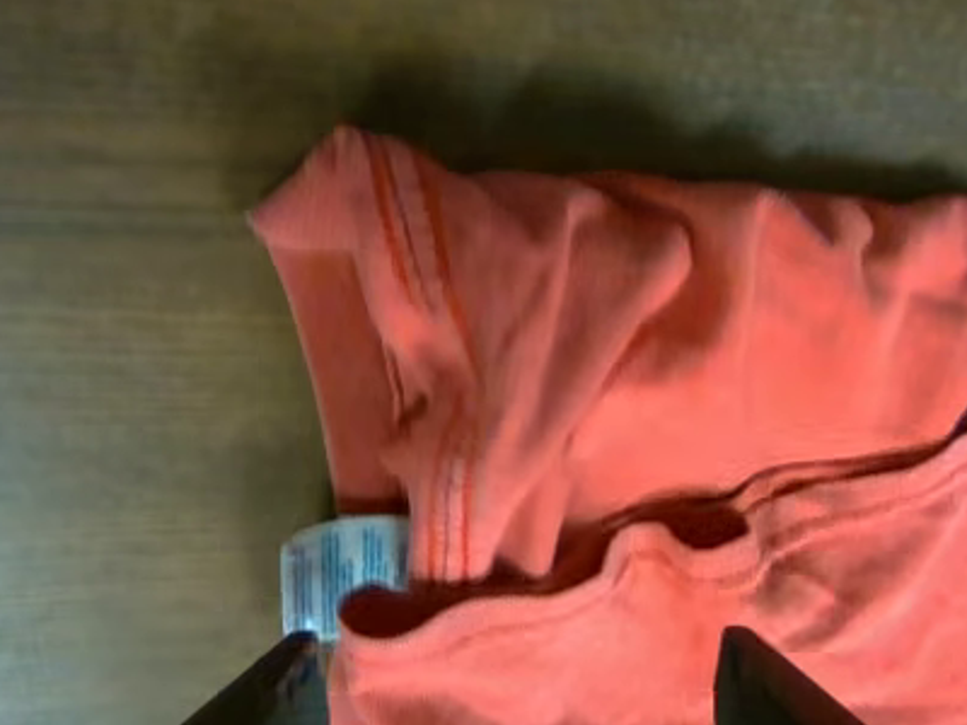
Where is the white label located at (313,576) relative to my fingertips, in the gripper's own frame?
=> 44mm left, 33mm down, 58mm forward
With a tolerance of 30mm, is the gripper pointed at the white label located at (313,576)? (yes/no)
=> no
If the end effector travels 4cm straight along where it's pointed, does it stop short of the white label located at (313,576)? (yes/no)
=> yes
